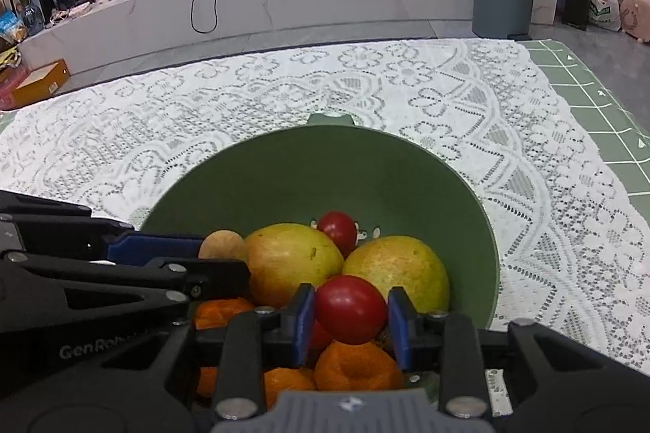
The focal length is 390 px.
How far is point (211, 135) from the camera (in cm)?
40.5
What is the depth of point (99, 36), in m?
1.537
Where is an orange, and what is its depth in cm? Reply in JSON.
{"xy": [356, 366], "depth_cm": 17.7}
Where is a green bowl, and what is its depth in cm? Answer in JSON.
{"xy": [306, 175], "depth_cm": 27.2}
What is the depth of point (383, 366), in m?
0.179
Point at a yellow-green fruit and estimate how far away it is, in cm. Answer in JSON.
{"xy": [293, 261], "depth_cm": 21.7}
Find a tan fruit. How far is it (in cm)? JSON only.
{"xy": [223, 246], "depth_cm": 18.4}
